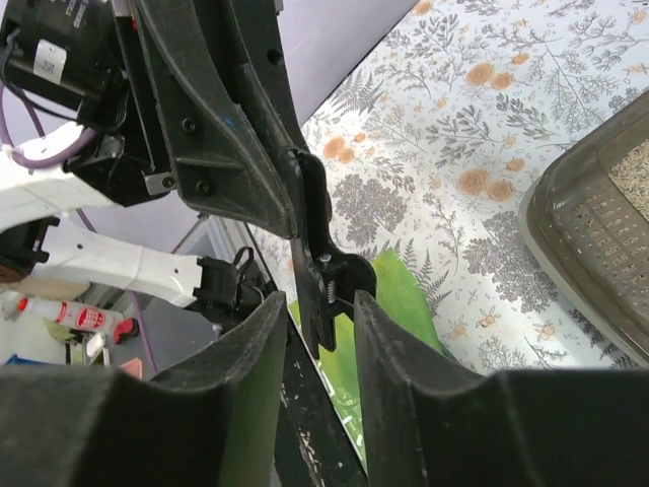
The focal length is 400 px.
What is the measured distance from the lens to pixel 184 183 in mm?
187

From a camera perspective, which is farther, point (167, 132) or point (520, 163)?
point (520, 163)

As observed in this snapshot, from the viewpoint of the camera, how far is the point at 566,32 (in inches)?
20.91

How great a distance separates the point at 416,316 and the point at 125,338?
2.585 ft

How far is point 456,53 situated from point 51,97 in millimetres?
586

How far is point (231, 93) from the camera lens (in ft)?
0.605

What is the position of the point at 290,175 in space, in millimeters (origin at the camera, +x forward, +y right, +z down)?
(149, -13, -27)

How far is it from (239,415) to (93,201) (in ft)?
1.092

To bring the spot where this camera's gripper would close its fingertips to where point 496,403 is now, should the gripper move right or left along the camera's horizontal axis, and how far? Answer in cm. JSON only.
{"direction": "right", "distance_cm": 1.6}

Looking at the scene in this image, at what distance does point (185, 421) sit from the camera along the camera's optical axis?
4.7 cm

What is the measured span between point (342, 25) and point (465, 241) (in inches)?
20.69

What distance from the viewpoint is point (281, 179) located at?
0.152 metres

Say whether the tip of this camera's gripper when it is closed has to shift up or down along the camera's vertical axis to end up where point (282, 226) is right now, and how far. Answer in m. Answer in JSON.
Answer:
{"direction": "up", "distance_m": 0.027}

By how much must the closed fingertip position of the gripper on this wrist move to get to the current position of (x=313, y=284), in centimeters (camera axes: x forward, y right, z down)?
(0.4, -0.3, -0.5)

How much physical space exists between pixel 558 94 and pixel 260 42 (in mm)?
477

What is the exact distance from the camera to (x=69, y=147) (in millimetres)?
304

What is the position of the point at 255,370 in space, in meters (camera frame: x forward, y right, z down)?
(0.077, -0.014, 0.024)

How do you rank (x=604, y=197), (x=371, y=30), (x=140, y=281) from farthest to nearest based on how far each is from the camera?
(x=371, y=30) > (x=140, y=281) > (x=604, y=197)

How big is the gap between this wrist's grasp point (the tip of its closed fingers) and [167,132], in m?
0.101

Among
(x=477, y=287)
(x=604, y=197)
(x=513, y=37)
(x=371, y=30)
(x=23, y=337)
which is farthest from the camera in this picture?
(x=23, y=337)

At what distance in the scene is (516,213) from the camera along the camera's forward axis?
483mm

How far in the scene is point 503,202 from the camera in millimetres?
498

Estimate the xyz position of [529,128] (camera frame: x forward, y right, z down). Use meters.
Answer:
(0.512, 0.266, -0.155)

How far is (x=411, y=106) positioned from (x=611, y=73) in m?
0.271

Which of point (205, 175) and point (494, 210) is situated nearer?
point (205, 175)

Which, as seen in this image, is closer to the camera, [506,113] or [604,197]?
[604,197]

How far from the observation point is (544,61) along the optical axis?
535 millimetres
